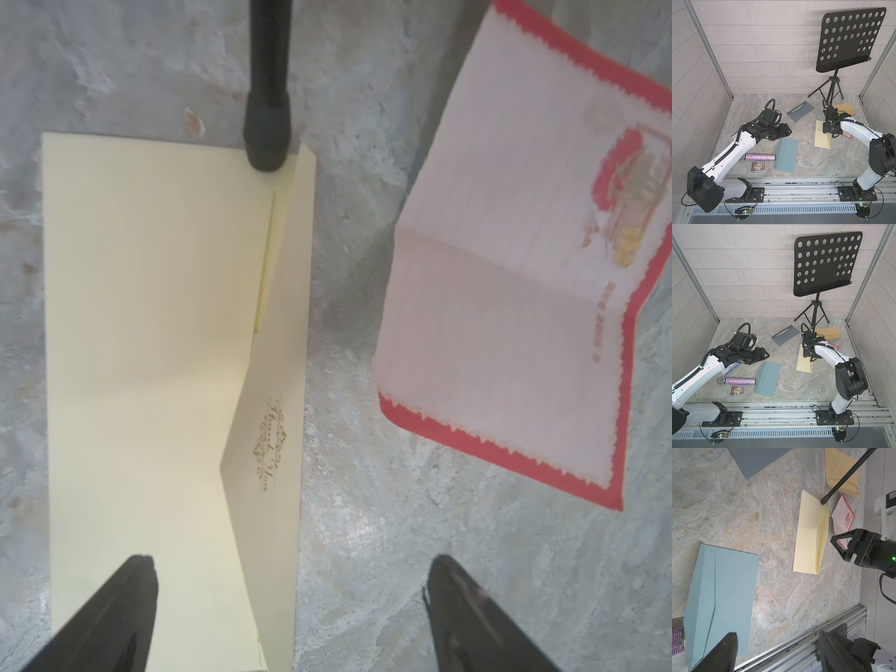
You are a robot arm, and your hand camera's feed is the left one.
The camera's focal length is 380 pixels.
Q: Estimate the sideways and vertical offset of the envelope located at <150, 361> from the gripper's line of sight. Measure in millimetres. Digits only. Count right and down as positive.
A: (-61, -12)
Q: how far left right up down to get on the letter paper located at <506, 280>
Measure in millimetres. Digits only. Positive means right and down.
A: (101, -39)
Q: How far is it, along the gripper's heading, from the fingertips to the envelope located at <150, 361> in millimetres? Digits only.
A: 84
